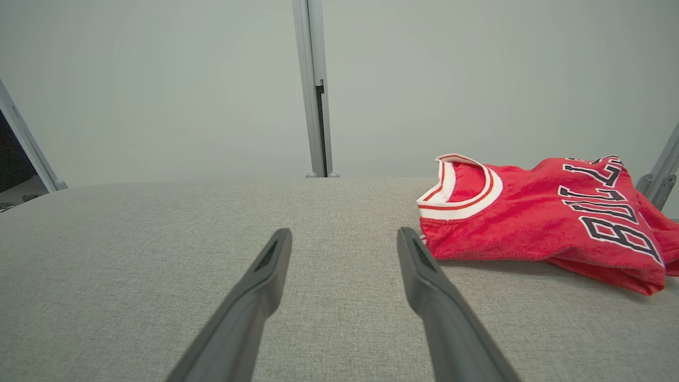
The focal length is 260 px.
When pixel [388, 203] and the garment located at [541, 217] are compared by distance to the camera, the closer is the garment located at [541, 217].
Measured point to point, pixel [447, 216] and the garment located at [541, 217] are 8.9 centimeters apart.
Measured from the camera, the closer of pixel [345, 136] and pixel [370, 283] is pixel [370, 283].
From the viewpoint of this photo, pixel [447, 216] is 25.9 centimeters away.
Pixel [479, 103] has a depth from the camera of 67.7 centimeters.
The z-distance from the camera to pixel [525, 128] is 69.3 centimeters.
Pixel [296, 340] appears at a camera distance of 19.7 centimeters.
